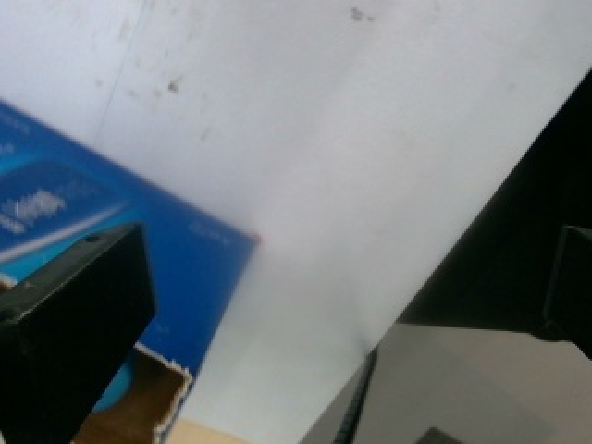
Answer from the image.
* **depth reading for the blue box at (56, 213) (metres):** 0.240
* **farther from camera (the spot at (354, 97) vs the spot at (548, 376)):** spot at (548, 376)
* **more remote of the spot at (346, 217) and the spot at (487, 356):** spot at (487, 356)
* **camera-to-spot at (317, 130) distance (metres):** 0.309
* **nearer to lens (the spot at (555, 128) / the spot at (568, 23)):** spot at (568, 23)
